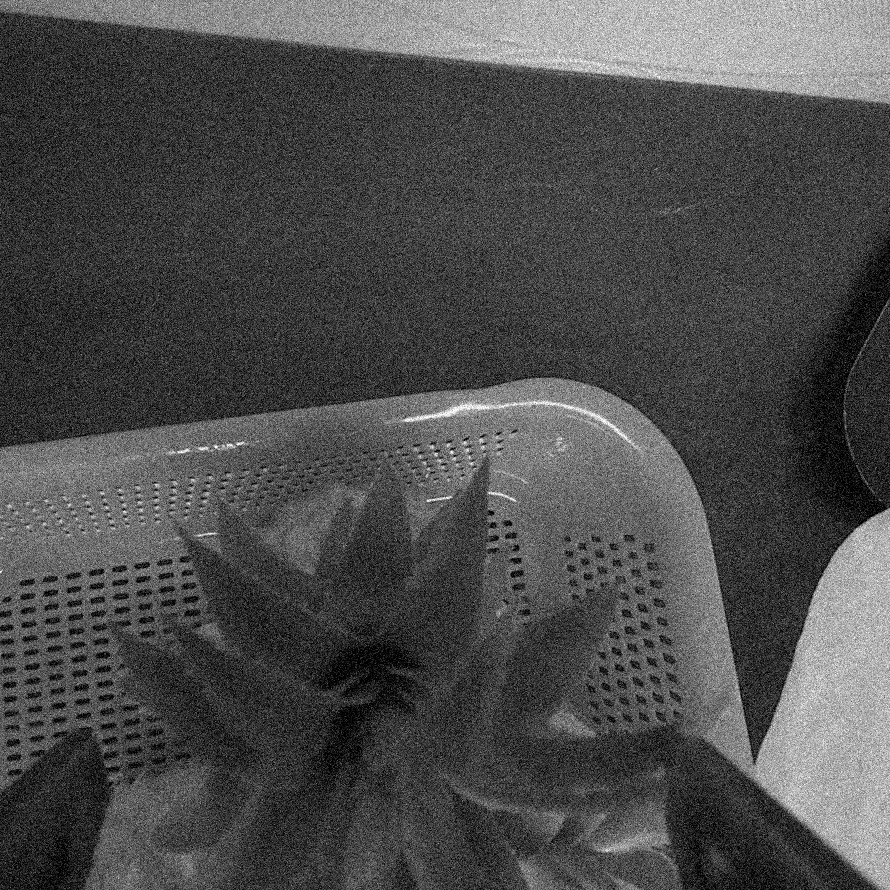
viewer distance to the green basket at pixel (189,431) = 22.5 centimeters
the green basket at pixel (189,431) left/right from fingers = 7.4 centimeters to the left
